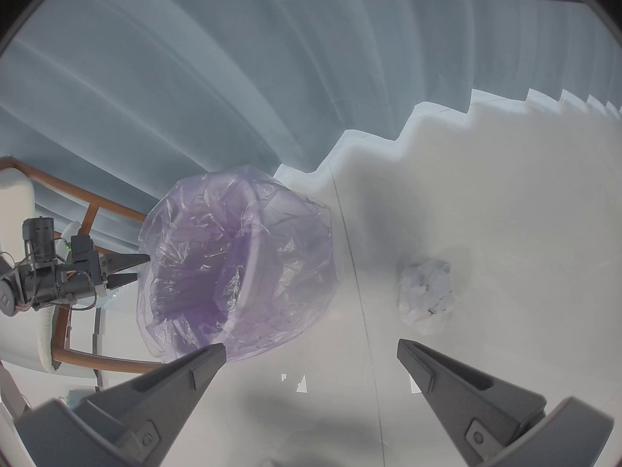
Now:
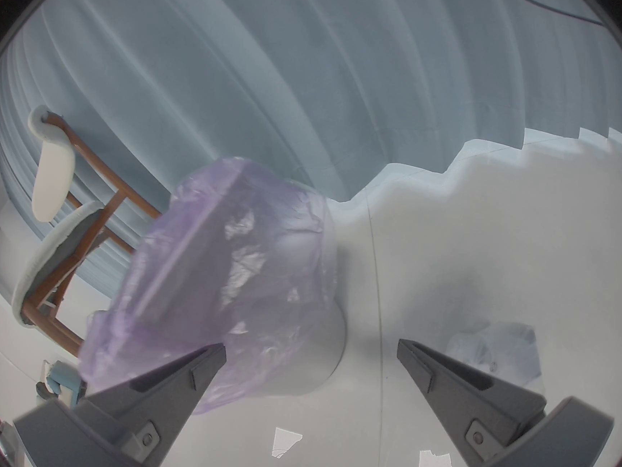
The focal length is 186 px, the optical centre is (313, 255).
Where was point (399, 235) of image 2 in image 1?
[360, 197]
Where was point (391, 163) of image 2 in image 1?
[347, 130]
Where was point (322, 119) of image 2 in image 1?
[286, 105]
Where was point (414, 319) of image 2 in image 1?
[377, 261]
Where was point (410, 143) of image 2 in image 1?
[364, 114]
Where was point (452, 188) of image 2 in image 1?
[402, 153]
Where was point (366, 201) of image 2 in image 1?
[329, 167]
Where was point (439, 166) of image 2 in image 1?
[392, 136]
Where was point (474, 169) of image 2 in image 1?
[421, 134]
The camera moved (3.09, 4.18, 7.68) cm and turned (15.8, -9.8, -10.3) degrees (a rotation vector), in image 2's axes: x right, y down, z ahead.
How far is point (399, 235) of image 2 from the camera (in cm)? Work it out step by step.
Match in image 1: (360, 197)
Lens distortion: small
Without the rotation = (360, 197) rotated by (-15.8, 9.8, 10.3) degrees = (398, 260)
Disparity in y = 260 - 235 = 25 px
Pixels from centre = 260 - 255 = 5 px
Depth = (focal length * move down - pixels from centre * move ahead) / disparity = (186 * 4.18 - 5 * 7.68) / 25 = (777.48 - 38.4) / 25 = 739.08 / 25 = 29.6 cm
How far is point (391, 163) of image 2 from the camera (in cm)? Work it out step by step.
Match in image 1: (347, 130)
Lens distortion: too large to triangulate
Depth by eye: about 39.3 cm
